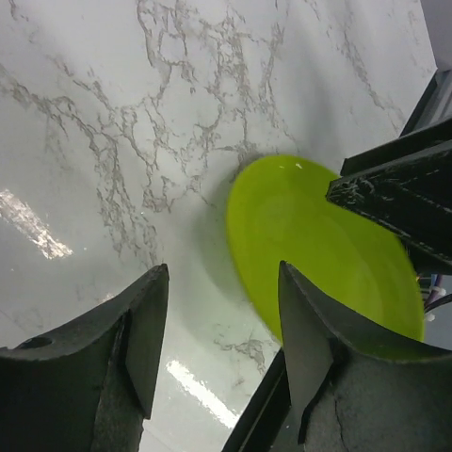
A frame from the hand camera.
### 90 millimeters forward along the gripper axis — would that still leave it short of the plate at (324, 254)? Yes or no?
no

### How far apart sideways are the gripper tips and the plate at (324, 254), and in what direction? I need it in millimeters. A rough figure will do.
I'd say 70 millimeters to the right.

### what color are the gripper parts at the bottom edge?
black or dark grey

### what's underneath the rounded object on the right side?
a white surface with grey marble veining

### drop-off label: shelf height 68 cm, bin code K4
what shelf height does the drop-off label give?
68 cm

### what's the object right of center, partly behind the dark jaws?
It's a lime-green plate or shallow dish.

